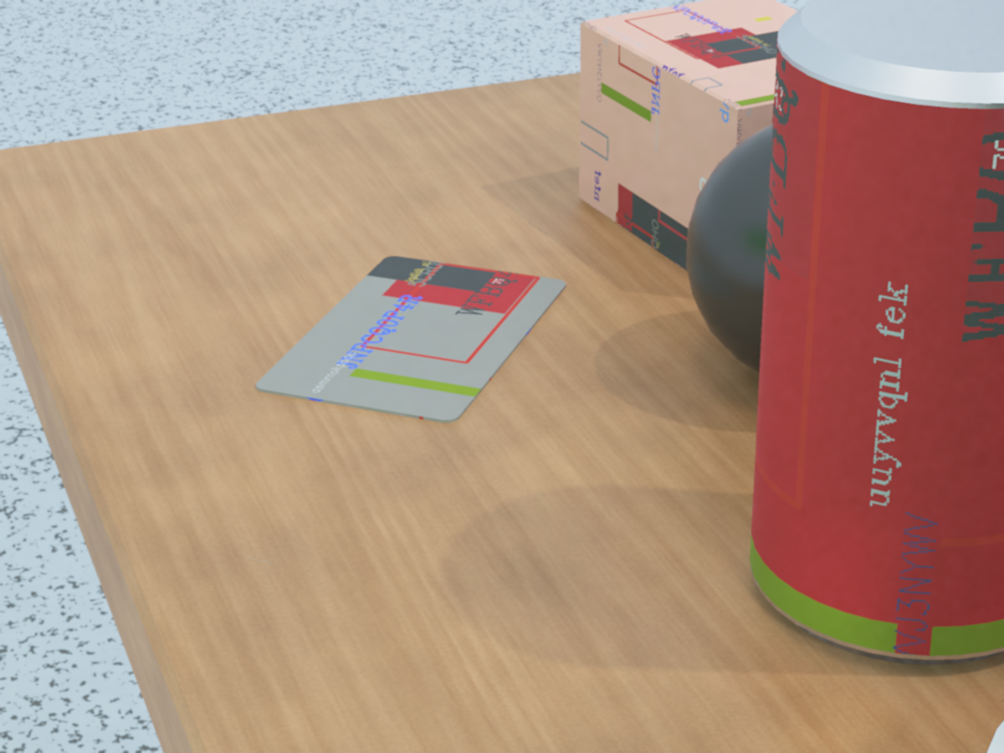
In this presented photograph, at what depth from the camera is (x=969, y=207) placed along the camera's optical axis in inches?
14.26

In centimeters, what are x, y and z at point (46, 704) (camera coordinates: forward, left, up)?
(186.3, 40.7, -29.3)

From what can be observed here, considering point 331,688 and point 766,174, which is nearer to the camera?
point 331,688

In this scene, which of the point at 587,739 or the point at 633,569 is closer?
the point at 587,739

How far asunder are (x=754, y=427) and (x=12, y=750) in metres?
1.43

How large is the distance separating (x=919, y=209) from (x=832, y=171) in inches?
0.68

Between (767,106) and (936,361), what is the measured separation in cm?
17.7

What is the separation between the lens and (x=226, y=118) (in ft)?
10.51

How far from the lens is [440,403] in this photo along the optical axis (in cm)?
50.9

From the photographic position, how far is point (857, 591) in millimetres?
403

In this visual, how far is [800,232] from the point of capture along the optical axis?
383mm

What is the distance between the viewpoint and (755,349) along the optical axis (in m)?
0.49

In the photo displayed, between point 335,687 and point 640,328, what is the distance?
173 mm

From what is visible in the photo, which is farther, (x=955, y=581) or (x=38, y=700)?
(x=38, y=700)

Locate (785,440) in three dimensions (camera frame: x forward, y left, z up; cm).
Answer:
(40.4, -5.5, -1.2)

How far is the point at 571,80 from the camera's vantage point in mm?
722

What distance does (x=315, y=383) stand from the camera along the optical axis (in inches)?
20.43
